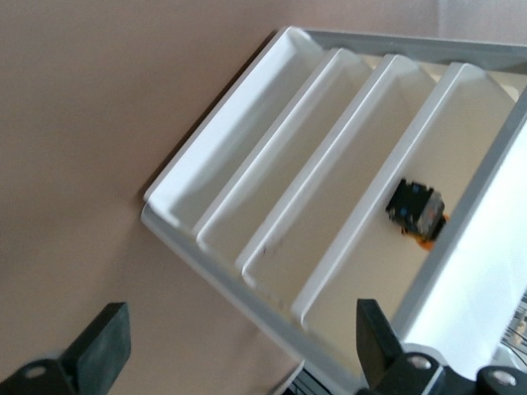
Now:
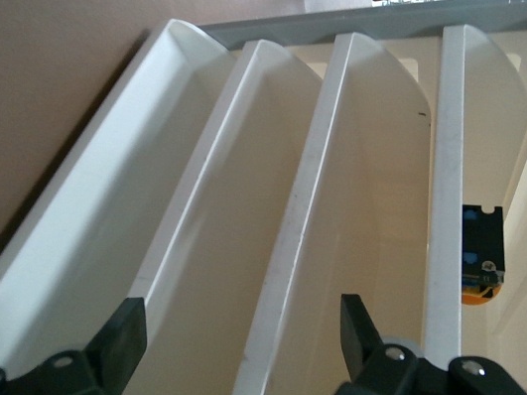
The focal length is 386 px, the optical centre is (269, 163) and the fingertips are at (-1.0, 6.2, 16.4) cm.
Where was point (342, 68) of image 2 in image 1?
[377, 79]
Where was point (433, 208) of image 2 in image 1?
[376, 177]
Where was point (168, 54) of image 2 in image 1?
[285, 46]
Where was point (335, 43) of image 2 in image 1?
[383, 59]
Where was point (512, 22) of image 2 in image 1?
[502, 66]
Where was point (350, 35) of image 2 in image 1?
[394, 56]
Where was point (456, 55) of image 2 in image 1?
[447, 83]
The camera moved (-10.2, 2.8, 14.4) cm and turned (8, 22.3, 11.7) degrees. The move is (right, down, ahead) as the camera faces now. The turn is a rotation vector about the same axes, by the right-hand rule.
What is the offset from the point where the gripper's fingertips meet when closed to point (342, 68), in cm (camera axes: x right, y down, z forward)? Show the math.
Match in image 1: (377, 79)
Lens distortion: small
Without the rotation = (377, 79) rotated by (-8, -22.3, -11.7) degrees = (211, 132)
Disparity in x = 211 - 342 = -131 px
Pixels from centre = 211 - 269 = -58 px
Depth = (focal length * move right - pixels from centre * move ahead) / disparity = (386 * (-10.2) - (-58) * 14.4) / (-131) = (-3937.2 - (-835.2)) / (-131) = -3102 / (-131) = 23.7 cm
Right of the camera = (x - centre x) * depth / focal length = (342 - 269) * 23.7 / 386 = 4.5 cm
Down from the camera = (y - centre y) * depth / focal length = (68 - 163) * 23.7 / 386 = -5.8 cm
Offset = (right, down, depth) - fingertips = (4.5, -5.8, 23.7) - (-1.0, 6.2, 16.4) = (5.5, -12.0, 7.3) cm
Would closing now pinch that exact spot? no
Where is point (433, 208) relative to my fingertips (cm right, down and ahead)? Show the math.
Match in image 1: (376, 177)
Lens distortion: small
Without the rotation = (376, 177) rotated by (-8, -22.3, -11.7) degrees = (230, 224)
Disparity in x = 230 - 433 = -203 px
Pixels from centre = 230 - 269 = -39 px
Depth = (focal length * move right - pixels from centre * move ahead) / disparity = (386 * (-10.2) - (-39) * 14.4) / (-203) = (-3937.2 - (-561.6)) / (-203) = -3375.6 / (-203) = 16.6 cm
Right of the camera = (x - centre x) * depth / focal length = (433 - 269) * 16.6 / 386 = 7.1 cm
Down from the camera = (y - centre y) * depth / focal length = (208 - 163) * 16.6 / 386 = 1.9 cm
Offset = (right, down, depth) - fingertips = (7.1, 1.9, 16.6) - (-1.0, 6.2, 16.4) = (8.1, -4.3, 0.2) cm
Would closing now pinch that exact spot? no
